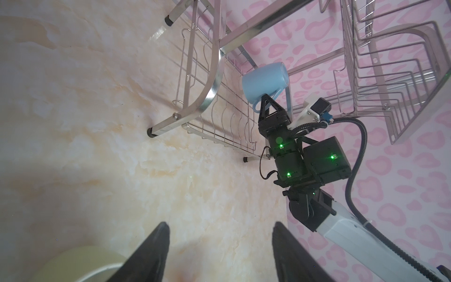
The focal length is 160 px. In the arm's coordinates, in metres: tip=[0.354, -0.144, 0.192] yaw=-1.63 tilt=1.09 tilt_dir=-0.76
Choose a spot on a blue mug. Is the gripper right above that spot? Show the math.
Blue mug: at (266, 80)
Going straight down, the gripper lands at: (105, 209)
Gap right in the image: about 0.265 m
Gap up in the image: about 0.270 m
Image right, in the arm's axes = (cos(yaw), sin(yaw)) = (cos(-1.63), sin(-1.63)) = (-0.059, -0.998)
Image up, in the arm's axes = (-sin(yaw), cos(yaw)) = (0.998, -0.059)
Move = gap right * image right + gap up * image up = 0.265 * (-0.059, -0.998) + 0.270 * (0.998, -0.059) = (0.254, -0.280) m
New position = tip + move = (0.354, -0.144) + (0.254, -0.280) = (0.608, -0.424) m
Length of the move = sqrt(0.254^2 + (-0.280)^2) = 0.378 m
Lined up (within 0.02 m)? 0.378 >= 0.02, so no
